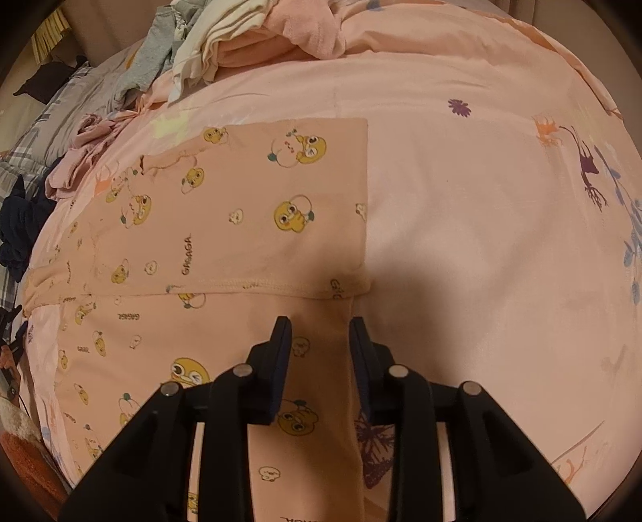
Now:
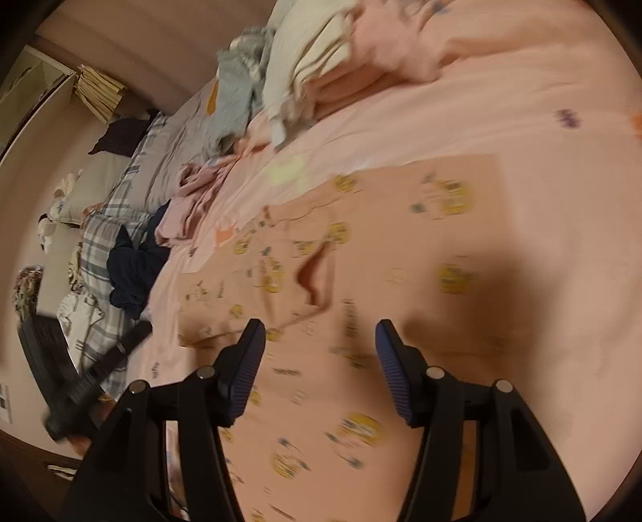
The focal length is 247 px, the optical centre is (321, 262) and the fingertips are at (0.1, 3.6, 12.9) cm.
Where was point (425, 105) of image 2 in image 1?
[315, 77]
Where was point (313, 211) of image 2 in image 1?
[180, 159]
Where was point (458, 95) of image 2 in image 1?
[351, 73]
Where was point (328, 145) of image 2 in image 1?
[215, 104]
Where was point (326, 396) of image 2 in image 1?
[159, 340]
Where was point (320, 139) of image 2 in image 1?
[209, 97]
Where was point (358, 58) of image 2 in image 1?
[269, 27]
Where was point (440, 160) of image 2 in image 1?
[308, 119]
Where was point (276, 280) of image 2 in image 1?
[132, 225]
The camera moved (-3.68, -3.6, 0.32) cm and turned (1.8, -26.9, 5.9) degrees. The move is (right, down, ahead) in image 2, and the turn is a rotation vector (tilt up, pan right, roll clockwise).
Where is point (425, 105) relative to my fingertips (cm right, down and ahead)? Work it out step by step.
Match in image 1: (315, 77)
Lens distortion: too large to triangulate
Depth ~ 20.4 cm
Right of the camera ~ 10.9 cm
Down from the camera ~ -16.5 cm
Offset = (right, down, depth) - fingertips = (10.9, -16.5, 20.4) - (0.1, 3.6, 12.9) = (10.8, -20.1, 7.5) cm
Between the fingers? no
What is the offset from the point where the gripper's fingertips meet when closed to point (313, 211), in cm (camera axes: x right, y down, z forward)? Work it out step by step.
Match in image 1: (180, 159)
Lens distortion: too large to triangulate
Depth ~ 26.0 cm
Right of the camera = (x - centre x) * depth / focal length = (313 - 321) * 26.0 / 247 = -0.8 cm
Down from the camera = (y - centre y) * depth / focal length = (211 - 262) * 26.0 / 247 = -5.4 cm
Offset = (right, down, depth) - fingertips = (-0.8, -5.4, 26.0) - (0.1, 3.6, 12.9) = (-0.9, -9.0, 13.1) cm
Between the fingers? no
